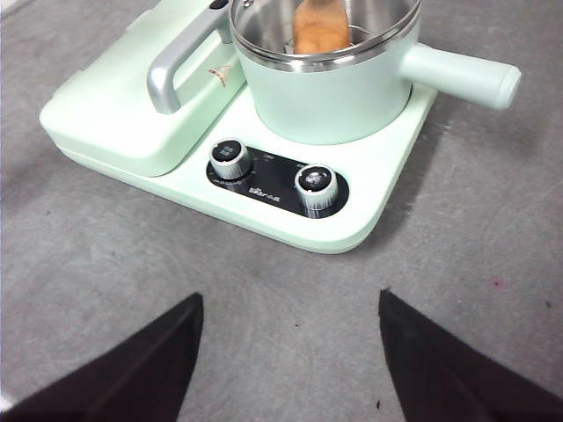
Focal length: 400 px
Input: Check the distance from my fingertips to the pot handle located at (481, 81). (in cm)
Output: 24.1 centimeters
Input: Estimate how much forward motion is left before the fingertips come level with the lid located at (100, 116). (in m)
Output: 0.279 meters
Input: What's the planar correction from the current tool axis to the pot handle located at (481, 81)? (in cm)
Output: right 13.6 centimeters, up 5.5 centimeters
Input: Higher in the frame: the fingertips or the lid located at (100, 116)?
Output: the lid located at (100, 116)
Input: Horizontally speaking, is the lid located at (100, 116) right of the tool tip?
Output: no
